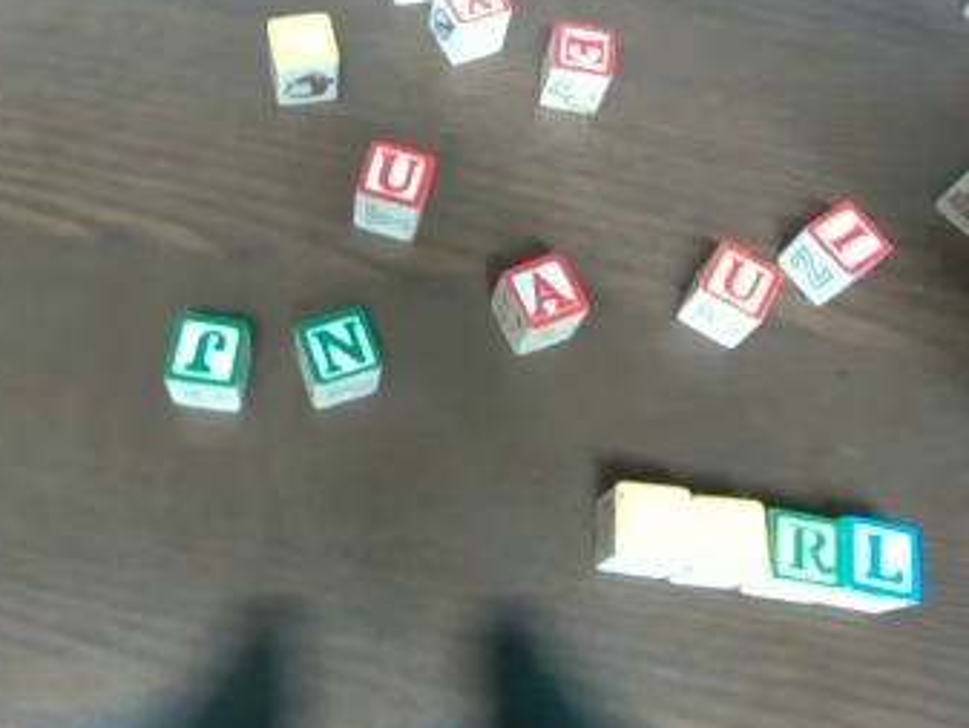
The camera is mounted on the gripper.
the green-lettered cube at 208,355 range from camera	377 millimetres.
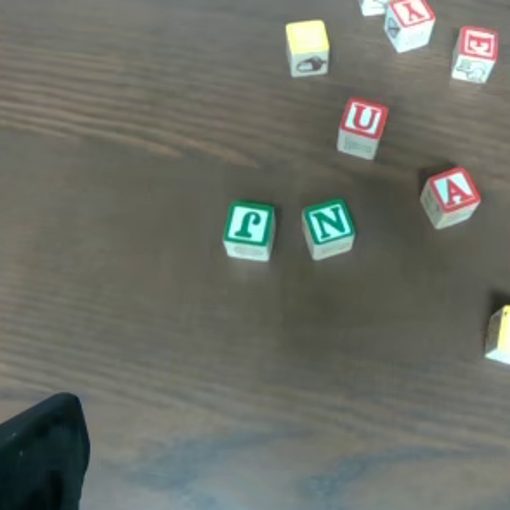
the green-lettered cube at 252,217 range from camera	378 millimetres.
